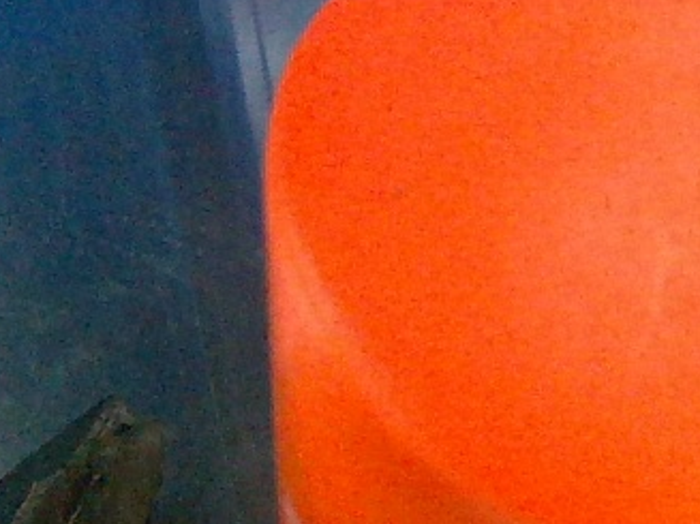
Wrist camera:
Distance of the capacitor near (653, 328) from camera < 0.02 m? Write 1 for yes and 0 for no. 0
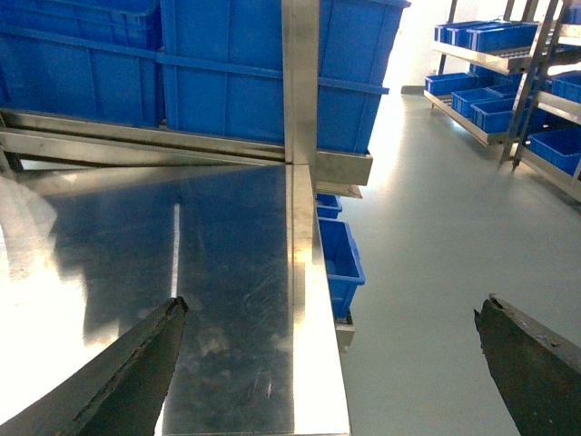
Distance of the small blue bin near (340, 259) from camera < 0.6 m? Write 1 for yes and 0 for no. 0
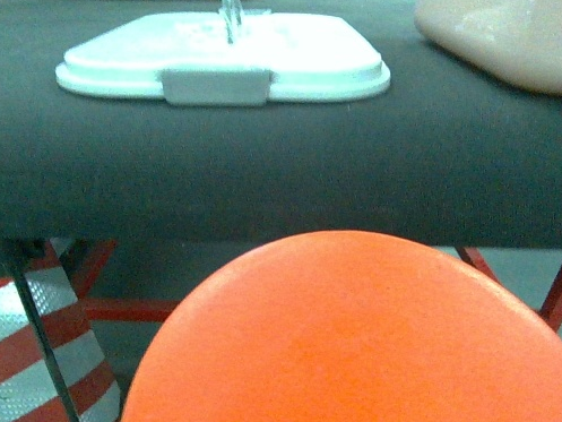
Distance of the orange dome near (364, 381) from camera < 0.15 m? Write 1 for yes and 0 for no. 1
